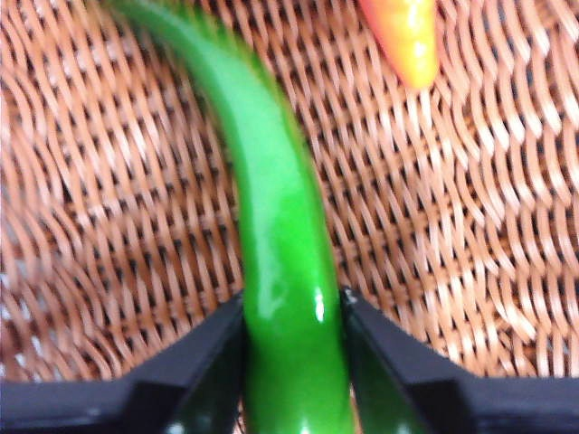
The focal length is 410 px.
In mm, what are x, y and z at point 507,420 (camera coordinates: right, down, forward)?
(29, 28, 57)

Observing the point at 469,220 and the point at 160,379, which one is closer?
the point at 160,379

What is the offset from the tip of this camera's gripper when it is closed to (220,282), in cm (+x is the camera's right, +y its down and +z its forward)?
(-2.8, -0.3, 2.0)

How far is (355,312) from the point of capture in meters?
0.108

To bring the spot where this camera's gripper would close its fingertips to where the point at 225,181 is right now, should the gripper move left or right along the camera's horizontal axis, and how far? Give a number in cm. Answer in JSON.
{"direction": "left", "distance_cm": 2.6}

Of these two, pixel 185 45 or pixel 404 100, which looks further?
pixel 404 100

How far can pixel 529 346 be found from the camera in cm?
15.6

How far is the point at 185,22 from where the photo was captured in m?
0.129

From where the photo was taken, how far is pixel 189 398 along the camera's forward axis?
8.0 cm

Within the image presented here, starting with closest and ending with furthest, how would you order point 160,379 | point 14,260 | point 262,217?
point 160,379
point 262,217
point 14,260

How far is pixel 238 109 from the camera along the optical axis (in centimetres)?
11.9

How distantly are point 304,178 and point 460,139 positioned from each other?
73mm

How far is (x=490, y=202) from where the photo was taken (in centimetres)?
15.5

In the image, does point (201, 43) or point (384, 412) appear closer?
point (384, 412)

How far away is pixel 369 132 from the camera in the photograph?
15.3 centimetres

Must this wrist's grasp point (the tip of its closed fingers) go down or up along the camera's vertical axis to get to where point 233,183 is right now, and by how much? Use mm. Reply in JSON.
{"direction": "up", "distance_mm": 40}

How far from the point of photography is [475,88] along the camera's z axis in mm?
154

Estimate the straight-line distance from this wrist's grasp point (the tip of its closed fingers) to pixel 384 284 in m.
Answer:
0.040

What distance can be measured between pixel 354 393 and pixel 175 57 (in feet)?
0.422

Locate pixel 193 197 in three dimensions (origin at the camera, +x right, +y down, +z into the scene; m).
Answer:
(-0.038, -0.007, 0.153)

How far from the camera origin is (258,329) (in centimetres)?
10.4

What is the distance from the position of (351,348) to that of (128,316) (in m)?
0.089

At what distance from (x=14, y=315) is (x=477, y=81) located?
0.627ft

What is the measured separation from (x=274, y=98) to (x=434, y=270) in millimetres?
87

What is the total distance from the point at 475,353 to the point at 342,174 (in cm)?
8.5

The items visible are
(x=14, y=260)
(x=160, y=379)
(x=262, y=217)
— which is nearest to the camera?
(x=160, y=379)

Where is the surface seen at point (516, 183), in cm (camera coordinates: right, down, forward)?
(8.2, -1.3, 15.4)
